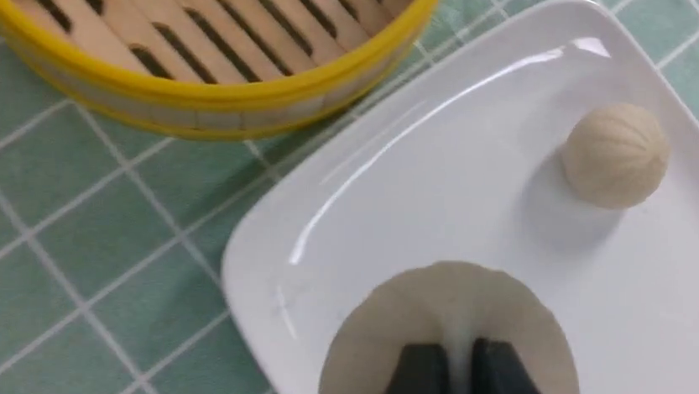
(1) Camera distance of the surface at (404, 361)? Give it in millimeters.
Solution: About 107 mm.
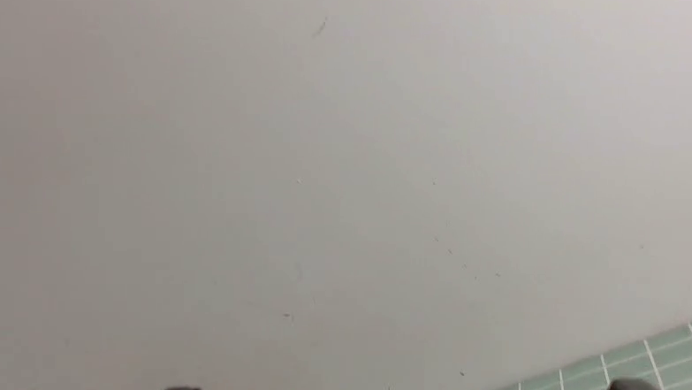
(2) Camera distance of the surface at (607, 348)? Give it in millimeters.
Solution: About 868 mm.
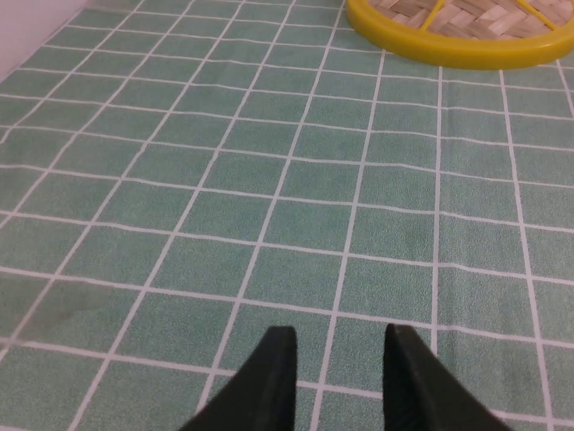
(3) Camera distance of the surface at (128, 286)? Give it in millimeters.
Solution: About 292 mm.
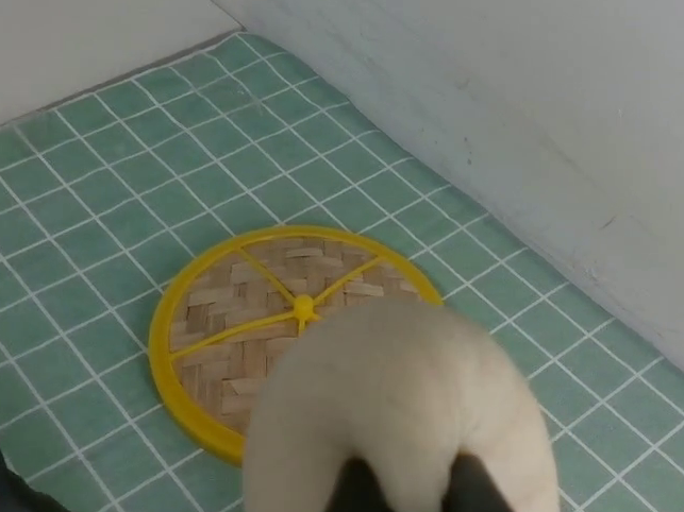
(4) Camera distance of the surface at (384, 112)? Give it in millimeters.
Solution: About 921 mm.
